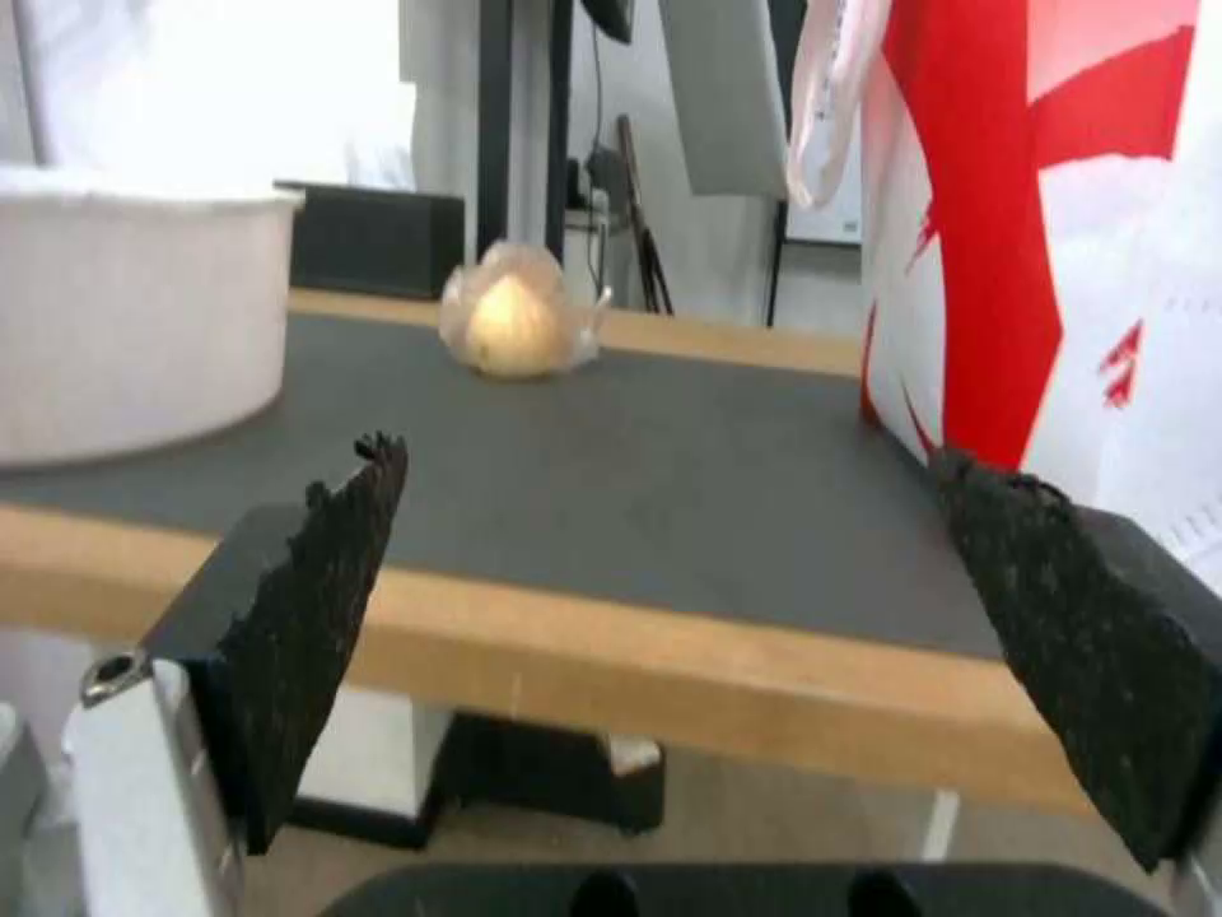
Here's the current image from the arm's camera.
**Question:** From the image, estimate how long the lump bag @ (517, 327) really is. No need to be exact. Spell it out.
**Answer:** Five inches.

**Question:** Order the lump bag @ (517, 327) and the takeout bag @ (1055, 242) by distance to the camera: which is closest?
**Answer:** The takeout bag.

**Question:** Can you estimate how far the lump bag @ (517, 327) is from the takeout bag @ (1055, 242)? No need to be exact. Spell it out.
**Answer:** Thirteen inches.

